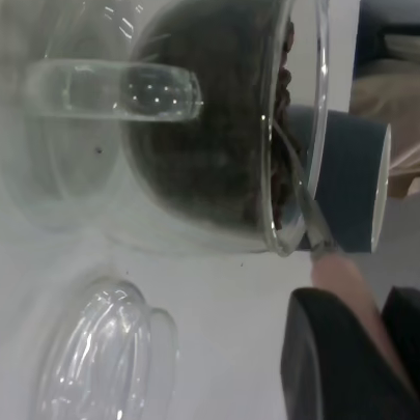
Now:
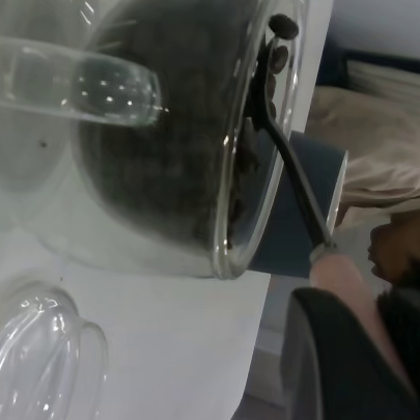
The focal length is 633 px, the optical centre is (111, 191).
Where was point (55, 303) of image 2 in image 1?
[124, 294]
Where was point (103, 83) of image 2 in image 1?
[149, 87]
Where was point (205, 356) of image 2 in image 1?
[273, 341]
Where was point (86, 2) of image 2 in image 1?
[124, 18]
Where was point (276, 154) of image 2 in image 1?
[314, 135]
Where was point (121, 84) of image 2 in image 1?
[165, 85]
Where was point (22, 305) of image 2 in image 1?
[94, 299]
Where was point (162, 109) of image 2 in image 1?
[203, 103]
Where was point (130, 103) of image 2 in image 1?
[175, 101]
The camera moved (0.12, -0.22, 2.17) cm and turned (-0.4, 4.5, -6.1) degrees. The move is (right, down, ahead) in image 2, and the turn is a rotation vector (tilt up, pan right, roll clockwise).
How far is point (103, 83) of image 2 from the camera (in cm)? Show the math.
Same point in image 1: (149, 87)
Lens distortion: small
Without the rotation = (149, 87) rotated by (0.4, -4.5, 6.1) degrees = (110, 85)
Disparity in x = 110 − 103 = 7 px, too small to triangulate
Estimated depth ≈ 14.6 cm
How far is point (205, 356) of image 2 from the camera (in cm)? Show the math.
Same point in image 1: (273, 341)
Lens distortion: small
Without the rotation = (273, 341) rotated by (0.4, -4.5, 6.1) degrees = (205, 347)
Disparity in y = 347 − 356 = -9 px, too small to triangulate
Estimated depth ≈ 60.9 cm
